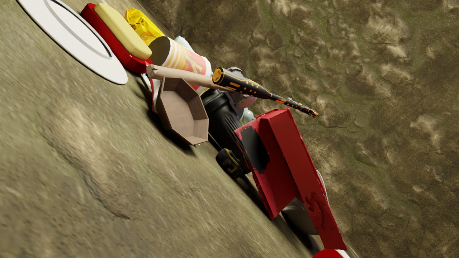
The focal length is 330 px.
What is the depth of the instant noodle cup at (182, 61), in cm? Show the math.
Opposite edges: (154, 39), (210, 76)
Actual size across the view ~ 15.7 cm
Size in the image = sqrt((210 - 154)**2 + (76 - 39)**2) = 67 px
Depth = focal length * actual size / size in the image = 330 * 15.7 / 67 = 77.3 cm
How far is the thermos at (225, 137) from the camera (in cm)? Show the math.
Opposite edges: (225, 91), (243, 173)
Actual size across the view ~ 20.7 cm
Size in the image = sqrt((243 - 225)**2 + (173 - 91)**2) = 84 px
Depth = focal length * actual size / size in the image = 330 * 20.7 / 84 = 81.3 cm
